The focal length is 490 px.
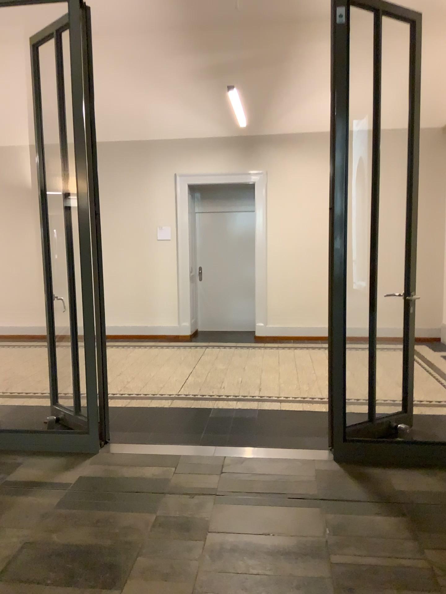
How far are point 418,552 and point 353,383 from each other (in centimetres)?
170

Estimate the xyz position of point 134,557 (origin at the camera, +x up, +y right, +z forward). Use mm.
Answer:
(-1260, -412, 2330)

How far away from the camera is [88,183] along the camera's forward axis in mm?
3439

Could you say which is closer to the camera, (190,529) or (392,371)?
(190,529)

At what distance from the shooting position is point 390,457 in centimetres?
322

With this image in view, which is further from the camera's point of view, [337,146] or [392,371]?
[392,371]

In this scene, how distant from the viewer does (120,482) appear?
3045mm

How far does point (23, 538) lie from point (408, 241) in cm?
312

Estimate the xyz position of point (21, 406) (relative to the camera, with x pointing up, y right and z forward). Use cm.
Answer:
(-101, -175, 429)

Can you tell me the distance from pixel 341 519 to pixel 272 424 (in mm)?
1396

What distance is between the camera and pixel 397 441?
11.1 ft

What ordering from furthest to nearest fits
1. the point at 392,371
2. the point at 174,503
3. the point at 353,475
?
the point at 392,371 > the point at 353,475 > the point at 174,503

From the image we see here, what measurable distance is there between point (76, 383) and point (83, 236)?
118 centimetres

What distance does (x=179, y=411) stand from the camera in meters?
4.32

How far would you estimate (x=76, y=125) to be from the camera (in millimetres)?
3324

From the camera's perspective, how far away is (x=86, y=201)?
11.3 ft

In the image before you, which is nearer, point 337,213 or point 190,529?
point 190,529

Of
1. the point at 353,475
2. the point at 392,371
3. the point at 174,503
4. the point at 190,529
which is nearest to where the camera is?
the point at 190,529

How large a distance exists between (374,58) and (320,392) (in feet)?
9.60

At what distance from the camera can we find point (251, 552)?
2.35 metres

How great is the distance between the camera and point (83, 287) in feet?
11.2

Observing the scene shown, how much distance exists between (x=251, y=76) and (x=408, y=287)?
2.67 meters

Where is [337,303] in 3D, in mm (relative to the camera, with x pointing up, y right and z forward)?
(-89, 757, 3256)
